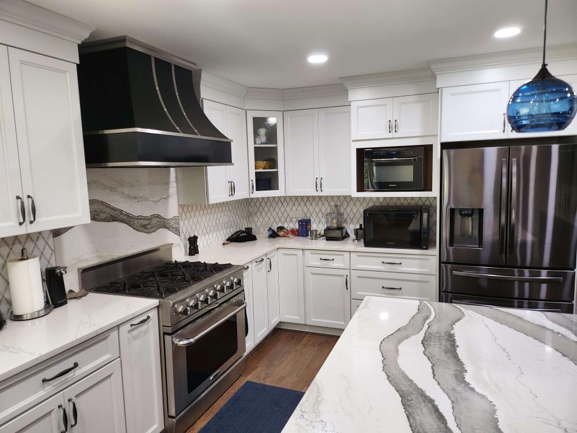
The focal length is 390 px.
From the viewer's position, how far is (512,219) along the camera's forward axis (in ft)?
9.67

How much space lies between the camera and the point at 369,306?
6.58 feet

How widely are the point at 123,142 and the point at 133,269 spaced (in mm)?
1080

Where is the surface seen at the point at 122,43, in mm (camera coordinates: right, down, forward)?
(-973, -1013, 2287)

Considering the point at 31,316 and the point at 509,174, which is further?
the point at 509,174

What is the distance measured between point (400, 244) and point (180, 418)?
2.23m

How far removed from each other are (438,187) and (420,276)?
794 mm

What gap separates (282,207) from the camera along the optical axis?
175 inches

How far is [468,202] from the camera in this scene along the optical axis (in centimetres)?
305

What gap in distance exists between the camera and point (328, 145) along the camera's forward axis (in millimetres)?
3947

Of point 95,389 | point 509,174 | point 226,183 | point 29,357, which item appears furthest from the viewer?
point 226,183

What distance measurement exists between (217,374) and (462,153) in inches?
97.0

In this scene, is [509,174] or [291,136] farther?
[291,136]

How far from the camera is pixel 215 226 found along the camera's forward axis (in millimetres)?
3906

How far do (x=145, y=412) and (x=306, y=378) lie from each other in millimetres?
1317

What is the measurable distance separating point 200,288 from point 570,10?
8.72 feet

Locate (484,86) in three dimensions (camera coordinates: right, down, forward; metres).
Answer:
(1.52, -1.00, 3.02)

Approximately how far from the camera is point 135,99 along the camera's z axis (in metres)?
2.26

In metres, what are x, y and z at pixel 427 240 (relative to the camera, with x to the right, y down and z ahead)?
(1.22, 0.21, 3.42)

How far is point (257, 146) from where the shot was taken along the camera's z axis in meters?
3.93

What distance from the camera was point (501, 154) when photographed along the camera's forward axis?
2.93 m

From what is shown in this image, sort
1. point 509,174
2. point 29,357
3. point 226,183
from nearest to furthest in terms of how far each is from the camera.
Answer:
1. point 29,357
2. point 509,174
3. point 226,183

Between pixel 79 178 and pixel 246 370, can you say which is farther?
pixel 246 370
